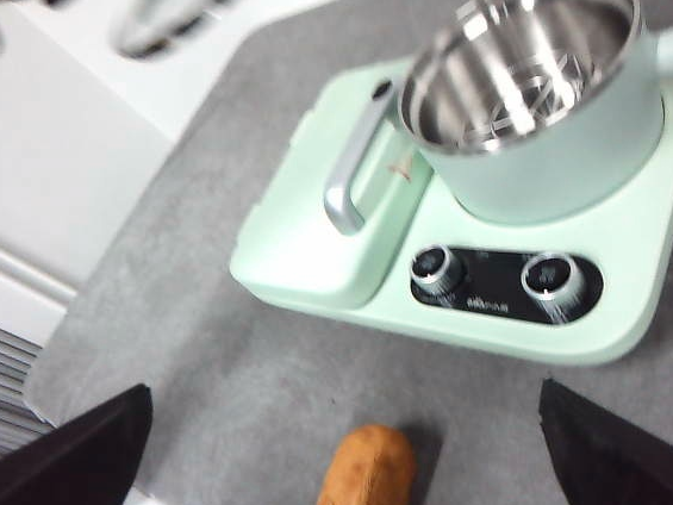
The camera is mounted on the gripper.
### I want to know the distance between the gripper fingertips and the potato at (363, 499). Reply in plain English.
Distance is 10.1 inches.

